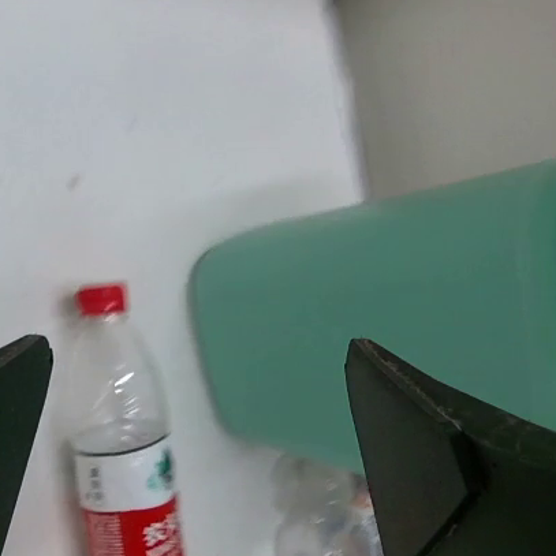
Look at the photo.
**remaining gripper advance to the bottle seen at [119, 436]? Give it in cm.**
5.7

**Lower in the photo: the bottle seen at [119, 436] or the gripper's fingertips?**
the bottle seen at [119, 436]

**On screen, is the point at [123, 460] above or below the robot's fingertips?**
below

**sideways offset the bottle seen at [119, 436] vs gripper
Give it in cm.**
left 5.4

